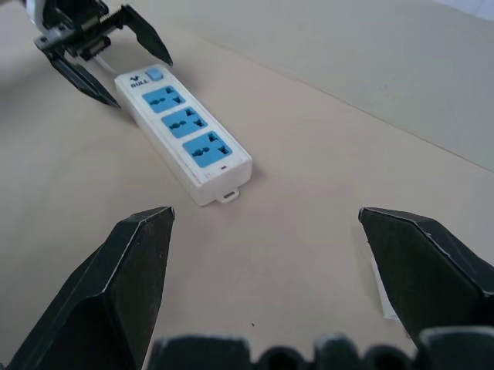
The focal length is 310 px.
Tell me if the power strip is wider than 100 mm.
no

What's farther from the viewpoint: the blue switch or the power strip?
blue switch

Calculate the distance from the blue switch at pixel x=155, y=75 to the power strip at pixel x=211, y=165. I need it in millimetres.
136

